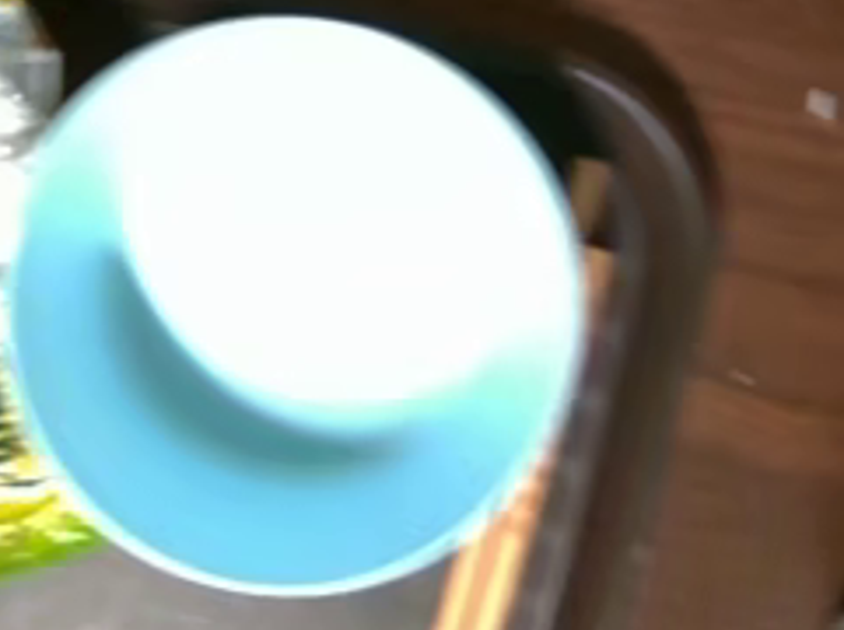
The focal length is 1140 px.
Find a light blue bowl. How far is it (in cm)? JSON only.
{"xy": [281, 502], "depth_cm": 26.1}
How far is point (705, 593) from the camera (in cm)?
28.4
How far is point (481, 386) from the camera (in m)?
0.256
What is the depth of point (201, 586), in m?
0.287
